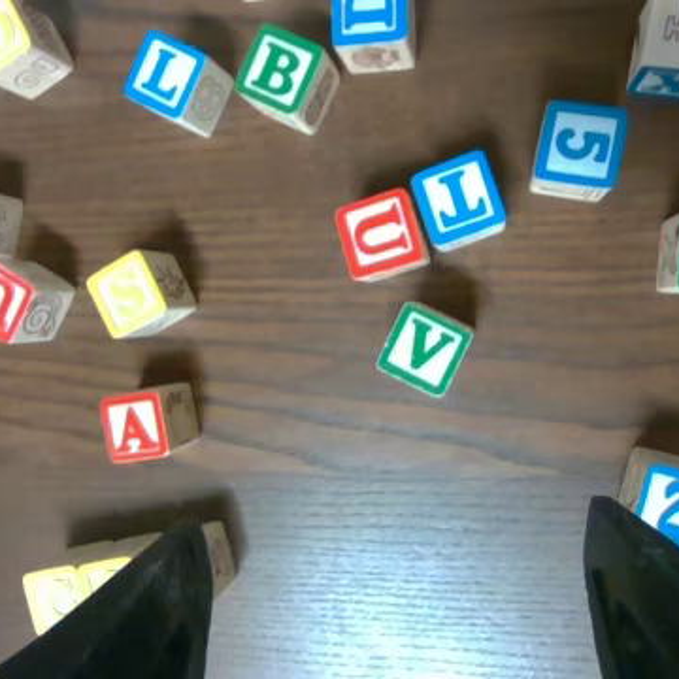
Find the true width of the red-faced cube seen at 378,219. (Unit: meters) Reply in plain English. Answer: It's about 0.031 meters across.
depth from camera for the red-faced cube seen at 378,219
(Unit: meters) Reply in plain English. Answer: It's roughly 0.244 meters from the lens.
